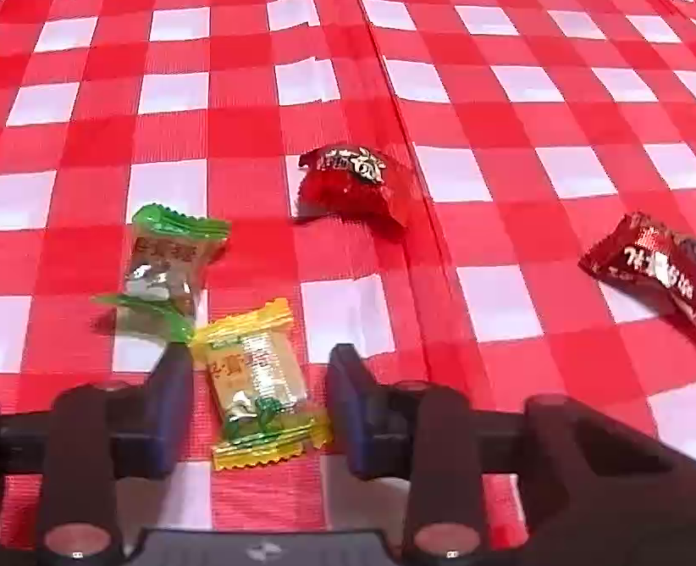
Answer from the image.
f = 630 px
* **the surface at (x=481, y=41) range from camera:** 289 mm
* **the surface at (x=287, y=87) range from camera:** 249 mm
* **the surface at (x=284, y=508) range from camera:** 153 mm
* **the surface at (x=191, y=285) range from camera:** 179 mm
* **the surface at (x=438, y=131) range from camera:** 242 mm
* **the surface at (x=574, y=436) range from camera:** 90 mm
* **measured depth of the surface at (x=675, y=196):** 238 mm
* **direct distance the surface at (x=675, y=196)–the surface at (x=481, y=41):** 121 mm
